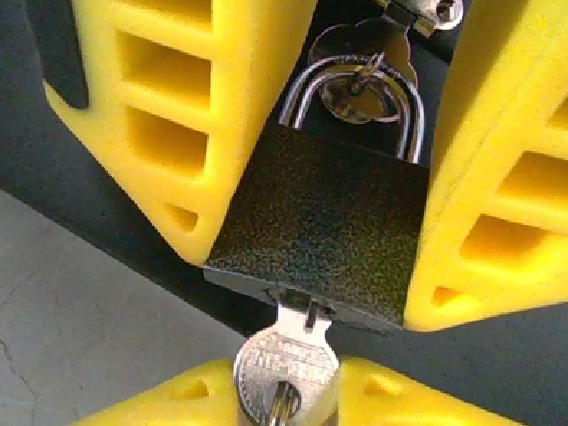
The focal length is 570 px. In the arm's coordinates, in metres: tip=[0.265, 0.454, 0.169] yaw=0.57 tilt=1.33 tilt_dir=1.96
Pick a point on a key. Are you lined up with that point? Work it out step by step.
Key: pixel (291, 351)
Where the gripper would land, going straight down: (288, 390)
Error right in the image ≈ -0.004 m
Error up in the image ≈ 0.004 m
Image right, in the arm's axes = (cos(yaw), sin(yaw)) = (cos(0.57), sin(0.57)) = (0.842, 0.540)
Image up, in the arm's axes = (-sin(yaw), cos(yaw)) = (-0.540, 0.842)
Move = error right × image right + error up × image up = -0.004 × (0.842, 0.540) + 0.004 × (-0.540, 0.842) = (-0.006, 0.001) m
Goal = tip + move = (0.265, 0.454) + (-0.006, 0.001) = (0.259, 0.455) m
Length of the move = √((-0.006)² + 0.001²) = 0.006 m
Lined up (within 0.02 m)? 0.006 < 0.02, so yes
